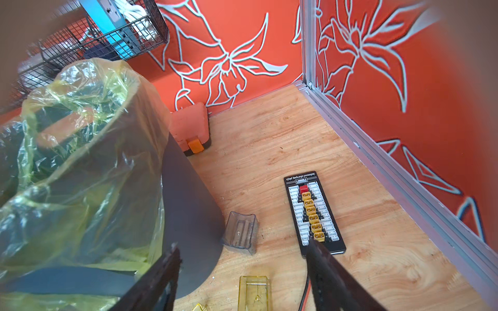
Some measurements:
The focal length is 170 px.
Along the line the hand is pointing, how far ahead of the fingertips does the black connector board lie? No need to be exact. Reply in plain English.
Projected onto the approach axis, the distance from the fingertips to the black connector board comes to 17 cm.
